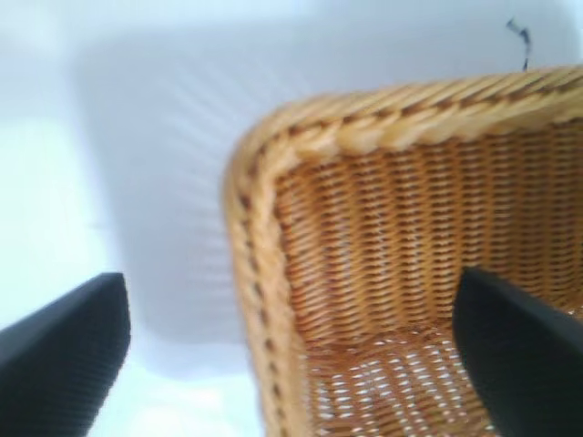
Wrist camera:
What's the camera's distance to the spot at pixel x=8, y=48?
221 mm
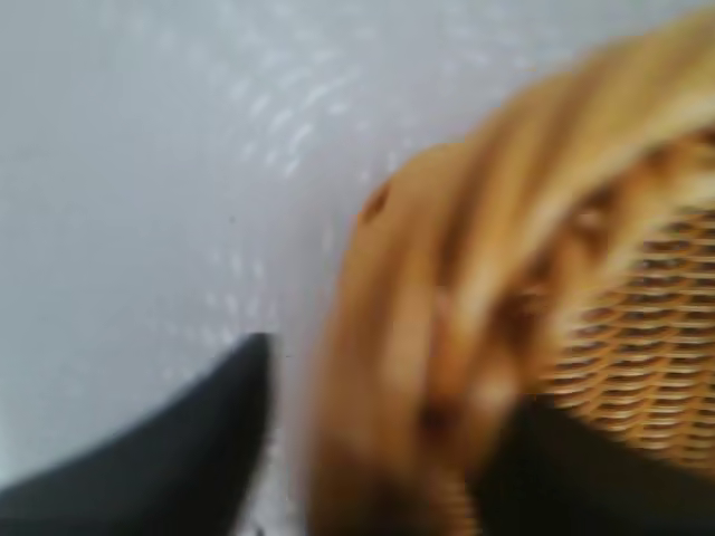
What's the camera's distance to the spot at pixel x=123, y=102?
119 mm
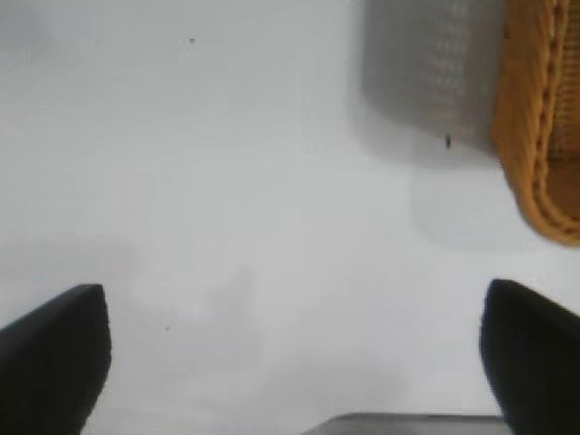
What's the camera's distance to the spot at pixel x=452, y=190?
345 mm
